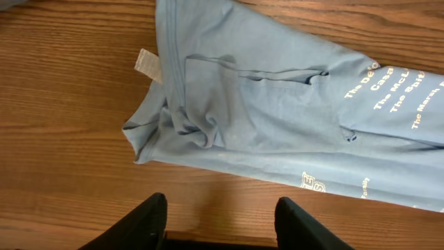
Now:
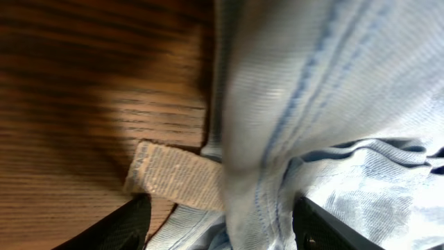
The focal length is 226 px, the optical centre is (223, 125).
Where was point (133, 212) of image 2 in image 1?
on the gripper
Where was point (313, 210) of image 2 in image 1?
on the gripper
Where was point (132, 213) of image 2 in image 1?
on the gripper
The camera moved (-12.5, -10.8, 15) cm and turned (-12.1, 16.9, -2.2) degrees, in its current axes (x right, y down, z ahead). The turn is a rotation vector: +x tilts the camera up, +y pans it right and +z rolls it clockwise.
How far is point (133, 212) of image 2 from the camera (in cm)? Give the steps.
Match in image 1: it moves with the camera, so can't triangulate
Depth: about 7.9 cm
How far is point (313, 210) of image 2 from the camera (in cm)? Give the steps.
Match in image 1: it moves with the camera, so can't triangulate
Depth: about 7.8 cm
